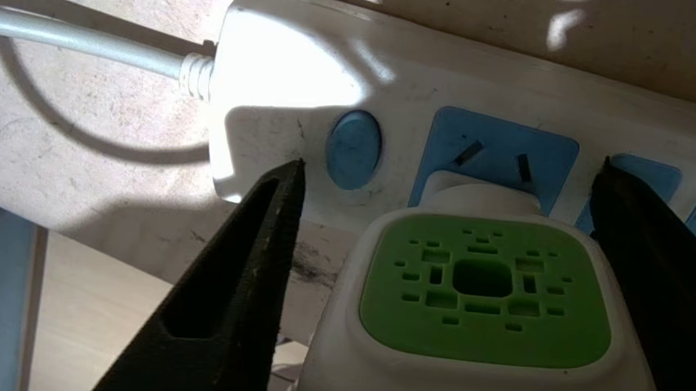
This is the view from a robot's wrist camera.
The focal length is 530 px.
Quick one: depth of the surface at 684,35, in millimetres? 125 mm
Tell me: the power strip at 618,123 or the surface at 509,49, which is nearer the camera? the power strip at 618,123
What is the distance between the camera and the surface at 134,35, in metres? 0.155 m
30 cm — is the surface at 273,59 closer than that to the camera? yes
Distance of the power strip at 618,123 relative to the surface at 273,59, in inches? 3.2 in
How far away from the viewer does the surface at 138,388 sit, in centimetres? 6.9 cm
